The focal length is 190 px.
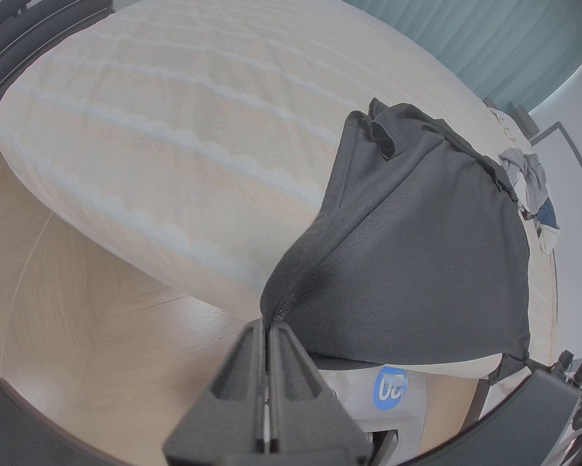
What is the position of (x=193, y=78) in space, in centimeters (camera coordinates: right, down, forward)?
(-9.8, -16.3, 15.2)

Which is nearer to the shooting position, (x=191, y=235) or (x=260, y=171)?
(x=191, y=235)

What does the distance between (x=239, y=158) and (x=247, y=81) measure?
10.8 centimetres

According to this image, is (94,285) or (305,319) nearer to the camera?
(305,319)

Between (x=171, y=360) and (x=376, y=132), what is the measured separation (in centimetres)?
61.8

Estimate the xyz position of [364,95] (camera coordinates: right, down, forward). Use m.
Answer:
(0.108, -0.189, 0.230)

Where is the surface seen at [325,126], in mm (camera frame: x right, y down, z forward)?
(38, -109, 185)

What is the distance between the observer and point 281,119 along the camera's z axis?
16.9cm

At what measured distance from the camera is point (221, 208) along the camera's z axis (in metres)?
0.132

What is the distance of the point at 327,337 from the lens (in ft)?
0.430

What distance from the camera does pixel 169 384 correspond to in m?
0.364

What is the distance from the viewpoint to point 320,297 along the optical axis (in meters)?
0.136

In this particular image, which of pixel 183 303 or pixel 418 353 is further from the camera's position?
pixel 183 303

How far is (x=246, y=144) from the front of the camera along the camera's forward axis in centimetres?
15.0

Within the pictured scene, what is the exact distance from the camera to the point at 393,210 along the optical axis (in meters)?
0.173

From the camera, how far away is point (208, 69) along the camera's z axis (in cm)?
16.2

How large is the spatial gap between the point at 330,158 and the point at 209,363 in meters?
0.531

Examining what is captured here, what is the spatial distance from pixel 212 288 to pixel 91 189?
129 millimetres

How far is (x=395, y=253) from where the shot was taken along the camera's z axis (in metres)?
0.166

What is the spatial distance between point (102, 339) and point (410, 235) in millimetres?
678

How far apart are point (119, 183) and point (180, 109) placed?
0.086 m
